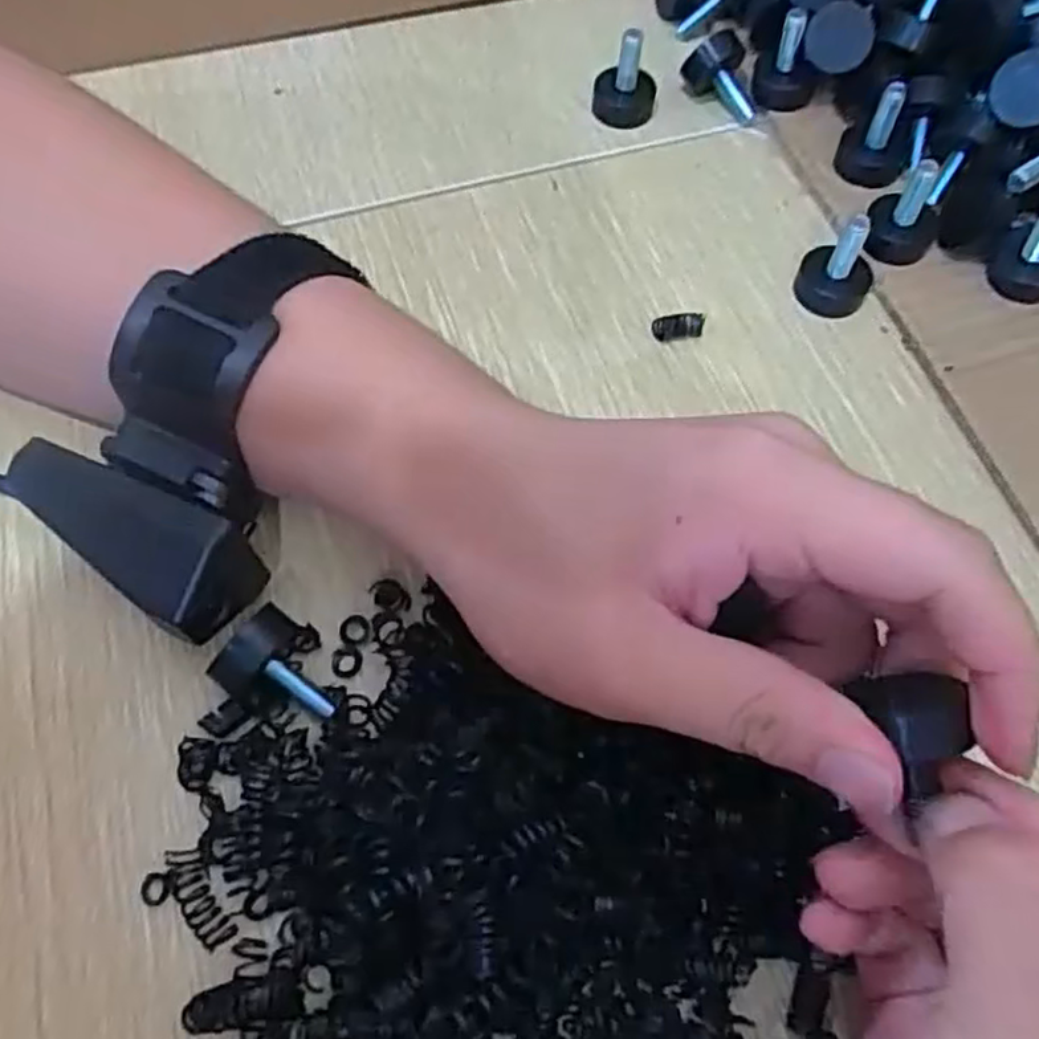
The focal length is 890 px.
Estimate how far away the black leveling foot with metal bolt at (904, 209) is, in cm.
30.7
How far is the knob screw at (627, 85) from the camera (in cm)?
34.6
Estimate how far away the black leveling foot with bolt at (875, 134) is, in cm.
32.7
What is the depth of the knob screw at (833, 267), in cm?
30.2
